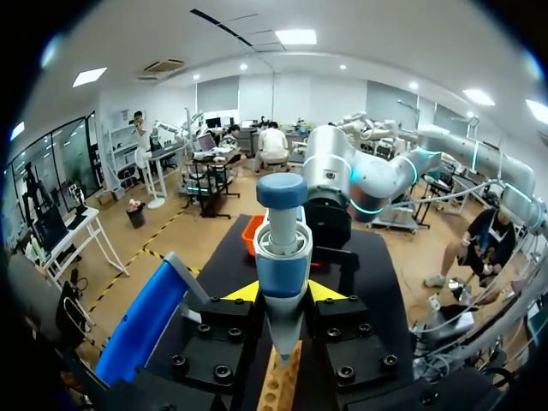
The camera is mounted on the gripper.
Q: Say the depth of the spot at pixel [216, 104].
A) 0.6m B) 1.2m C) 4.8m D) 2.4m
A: C
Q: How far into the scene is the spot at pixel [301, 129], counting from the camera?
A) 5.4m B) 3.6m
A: B
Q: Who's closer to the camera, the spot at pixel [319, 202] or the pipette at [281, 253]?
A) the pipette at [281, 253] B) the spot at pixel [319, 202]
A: A
